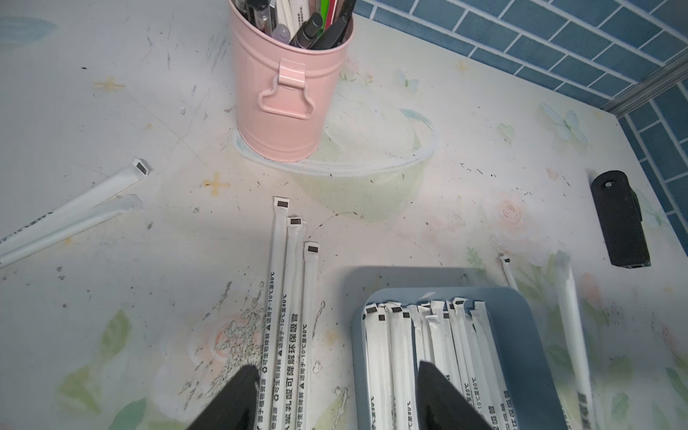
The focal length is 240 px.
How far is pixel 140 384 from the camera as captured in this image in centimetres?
16.9

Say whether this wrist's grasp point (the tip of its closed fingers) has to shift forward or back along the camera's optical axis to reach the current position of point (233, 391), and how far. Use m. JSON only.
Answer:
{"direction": "back", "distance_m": 0.017}

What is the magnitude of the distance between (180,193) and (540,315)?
1.394 feet

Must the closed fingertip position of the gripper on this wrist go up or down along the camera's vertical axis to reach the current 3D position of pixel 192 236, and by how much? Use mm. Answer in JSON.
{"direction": "up", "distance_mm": 45}

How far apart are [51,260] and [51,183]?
0.198 feet

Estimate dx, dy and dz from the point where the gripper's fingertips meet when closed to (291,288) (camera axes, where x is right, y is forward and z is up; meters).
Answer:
(-0.040, 0.120, 0.001)

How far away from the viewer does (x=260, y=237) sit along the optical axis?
22.6 centimetres

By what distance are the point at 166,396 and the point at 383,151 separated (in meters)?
0.31

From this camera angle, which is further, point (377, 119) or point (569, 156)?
point (569, 156)

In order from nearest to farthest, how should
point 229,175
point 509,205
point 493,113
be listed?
point 229,175 < point 509,205 < point 493,113

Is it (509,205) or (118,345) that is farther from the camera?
(509,205)

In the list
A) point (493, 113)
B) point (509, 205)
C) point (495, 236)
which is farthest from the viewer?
point (493, 113)

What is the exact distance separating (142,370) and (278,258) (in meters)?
0.12

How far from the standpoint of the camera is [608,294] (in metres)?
0.36

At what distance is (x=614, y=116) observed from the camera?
59.0 centimetres

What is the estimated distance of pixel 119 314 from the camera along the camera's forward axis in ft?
0.58

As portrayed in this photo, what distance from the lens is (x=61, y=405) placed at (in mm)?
154

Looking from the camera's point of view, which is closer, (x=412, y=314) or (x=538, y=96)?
(x=412, y=314)

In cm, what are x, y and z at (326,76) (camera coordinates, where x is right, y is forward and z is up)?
(-0.7, 18.4, 11.0)

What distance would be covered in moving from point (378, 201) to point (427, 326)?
0.437 ft

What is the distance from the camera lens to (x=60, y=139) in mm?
204

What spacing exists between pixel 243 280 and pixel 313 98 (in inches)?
6.07

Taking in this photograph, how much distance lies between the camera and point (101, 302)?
177mm

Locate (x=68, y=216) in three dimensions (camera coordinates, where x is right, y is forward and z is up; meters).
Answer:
(-0.208, 0.187, 0.011)

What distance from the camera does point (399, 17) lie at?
1.400ft

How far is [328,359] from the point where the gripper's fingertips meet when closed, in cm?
12.6

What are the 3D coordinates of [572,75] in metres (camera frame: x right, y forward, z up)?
(0.513, 0.525, 0.316)
